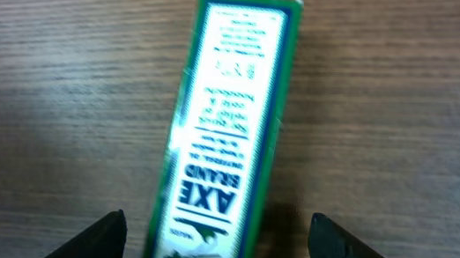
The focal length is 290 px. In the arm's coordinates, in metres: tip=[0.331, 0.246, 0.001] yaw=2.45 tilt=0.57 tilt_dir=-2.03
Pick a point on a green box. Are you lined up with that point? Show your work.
Green box: at (204, 224)
Spot straight below the gripper: (216, 226)
Error right in the image ~ -0.001 m
Error up in the image ~ 0.004 m
Image right, in the arm's axes = (cos(yaw), sin(yaw)) = (cos(2.45), sin(2.45)) = (-0.770, 0.638)
Image up, in the arm's axes = (-sin(yaw), cos(yaw)) = (-0.638, -0.770)
Move = error right * image right + error up * image up = -0.001 * (-0.770, 0.638) + 0.004 * (-0.638, -0.770) = (-0.002, -0.004) m
New position = tip + move = (0.331, 0.246) + (-0.002, -0.004) = (0.329, 0.242) m
Distance to move = sqrt((-0.002)**2 + (-0.004)**2) = 0.004 m
Lined up (within 0.02 m)? 0.004 < 0.02, so yes
